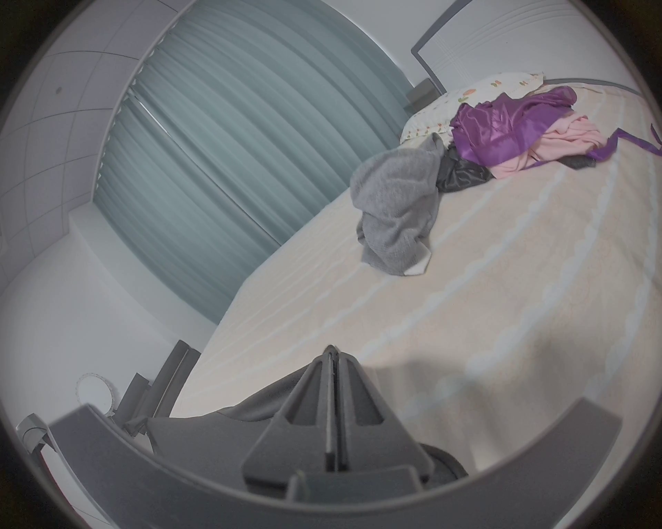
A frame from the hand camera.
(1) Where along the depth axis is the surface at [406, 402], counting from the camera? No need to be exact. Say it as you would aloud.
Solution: Twelve centimetres
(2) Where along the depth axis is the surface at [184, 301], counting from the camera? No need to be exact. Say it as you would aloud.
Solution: Two hundred centimetres
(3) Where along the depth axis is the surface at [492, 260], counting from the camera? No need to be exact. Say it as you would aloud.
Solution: Fourteen centimetres
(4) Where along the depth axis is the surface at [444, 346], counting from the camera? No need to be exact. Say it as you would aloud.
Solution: Thirteen centimetres
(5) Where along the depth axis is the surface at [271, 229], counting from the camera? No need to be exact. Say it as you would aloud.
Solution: One hundred forty-eight centimetres
